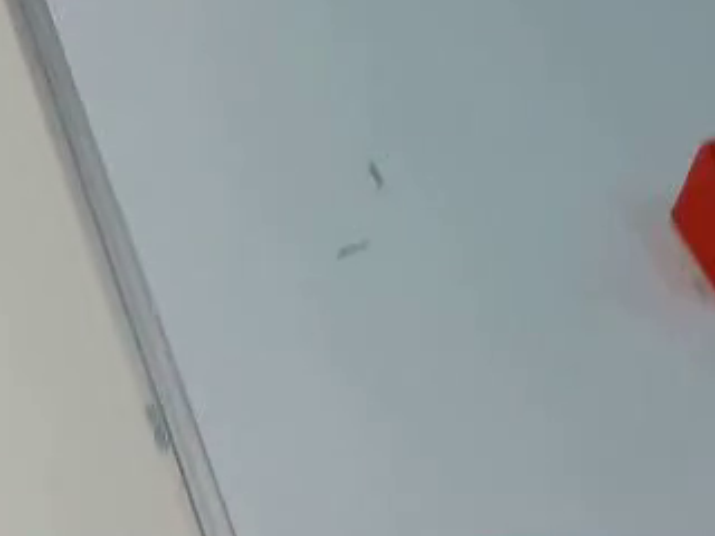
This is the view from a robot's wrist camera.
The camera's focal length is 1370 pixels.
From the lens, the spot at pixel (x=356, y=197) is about 56.0 cm away.
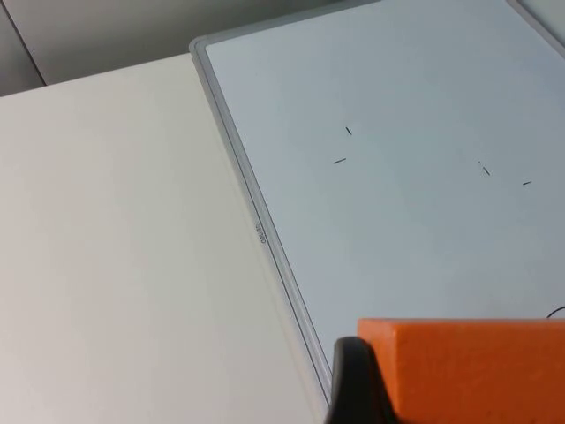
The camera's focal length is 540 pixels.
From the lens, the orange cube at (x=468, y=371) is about 9.0 cm away.
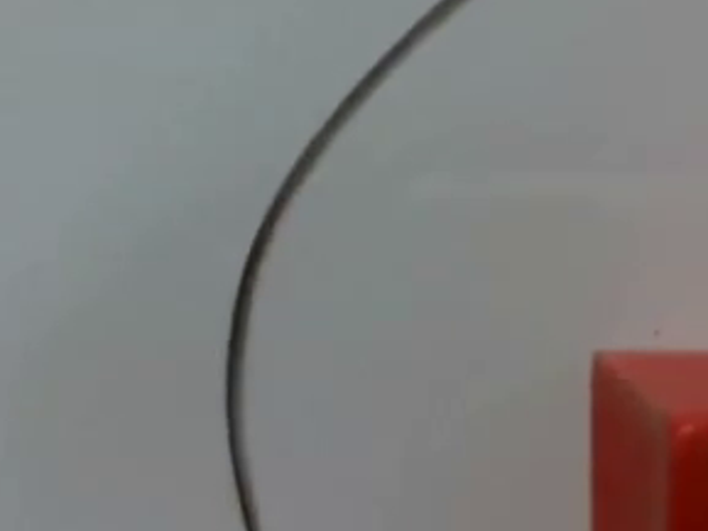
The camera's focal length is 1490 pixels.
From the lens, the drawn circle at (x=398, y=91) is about 14.4 cm away.
